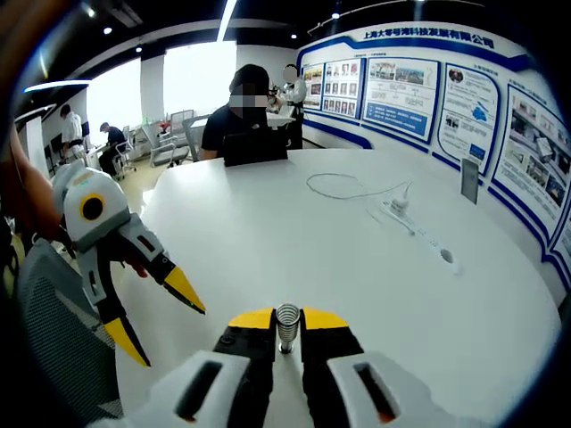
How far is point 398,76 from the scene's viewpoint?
1.502 metres

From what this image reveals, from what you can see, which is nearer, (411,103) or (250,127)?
(250,127)

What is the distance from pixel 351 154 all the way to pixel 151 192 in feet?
8.218

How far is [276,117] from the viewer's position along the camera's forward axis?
2.051m

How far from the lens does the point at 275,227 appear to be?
13.53 inches

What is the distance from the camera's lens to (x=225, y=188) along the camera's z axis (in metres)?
0.463

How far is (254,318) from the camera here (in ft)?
0.278

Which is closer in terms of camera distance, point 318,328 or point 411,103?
point 318,328

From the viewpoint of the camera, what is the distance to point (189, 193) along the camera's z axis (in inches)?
17.20

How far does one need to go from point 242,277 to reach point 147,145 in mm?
4839

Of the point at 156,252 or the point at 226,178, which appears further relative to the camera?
the point at 226,178

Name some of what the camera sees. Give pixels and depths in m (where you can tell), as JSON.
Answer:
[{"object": "person", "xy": [245, 115], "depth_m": 0.826}, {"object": "spring", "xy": [285, 325]}]

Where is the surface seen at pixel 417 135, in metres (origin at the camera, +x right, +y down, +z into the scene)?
(1.492, -0.975, 1.635)

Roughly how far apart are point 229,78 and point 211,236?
438.4 centimetres

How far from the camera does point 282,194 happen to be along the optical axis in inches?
17.60

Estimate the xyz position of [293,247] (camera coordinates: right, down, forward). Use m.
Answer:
(0.008, 0.044, 0.304)

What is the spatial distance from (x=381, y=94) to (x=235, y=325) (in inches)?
110.59

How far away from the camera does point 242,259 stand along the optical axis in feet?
0.911
